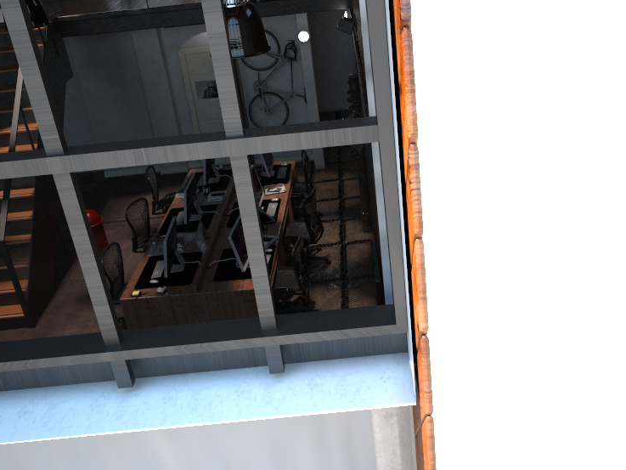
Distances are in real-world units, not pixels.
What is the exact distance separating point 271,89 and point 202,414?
11252 millimetres

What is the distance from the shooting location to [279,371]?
3062 millimetres

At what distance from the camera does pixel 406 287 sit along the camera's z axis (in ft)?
8.94

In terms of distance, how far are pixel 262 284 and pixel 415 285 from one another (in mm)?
719

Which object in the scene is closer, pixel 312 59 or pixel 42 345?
pixel 42 345

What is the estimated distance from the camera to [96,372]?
3.20m

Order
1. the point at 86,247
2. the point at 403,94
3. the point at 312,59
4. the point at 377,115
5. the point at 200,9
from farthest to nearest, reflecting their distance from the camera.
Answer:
1. the point at 312,59
2. the point at 200,9
3. the point at 86,247
4. the point at 377,115
5. the point at 403,94

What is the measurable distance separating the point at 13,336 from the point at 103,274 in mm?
7667

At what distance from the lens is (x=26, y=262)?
10071 millimetres

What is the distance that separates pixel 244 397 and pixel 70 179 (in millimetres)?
1056

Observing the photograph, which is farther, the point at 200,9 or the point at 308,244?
the point at 200,9

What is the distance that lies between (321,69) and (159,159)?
1451cm

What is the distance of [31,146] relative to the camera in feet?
34.8

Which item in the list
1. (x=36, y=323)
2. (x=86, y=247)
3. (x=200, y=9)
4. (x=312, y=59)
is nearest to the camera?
(x=86, y=247)

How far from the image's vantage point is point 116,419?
2.98 m

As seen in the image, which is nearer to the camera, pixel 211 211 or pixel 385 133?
pixel 385 133

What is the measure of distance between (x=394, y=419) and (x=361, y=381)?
0.70 m

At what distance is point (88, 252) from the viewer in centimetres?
284

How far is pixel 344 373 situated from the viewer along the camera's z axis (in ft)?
10.0

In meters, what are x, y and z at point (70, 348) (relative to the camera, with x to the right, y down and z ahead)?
(-0.96, 0.45, 3.03)

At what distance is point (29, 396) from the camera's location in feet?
10.5

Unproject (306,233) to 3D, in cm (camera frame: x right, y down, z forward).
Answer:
(-9, -2, 1054)

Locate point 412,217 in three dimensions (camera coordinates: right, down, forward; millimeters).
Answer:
(297, -53, 2242)
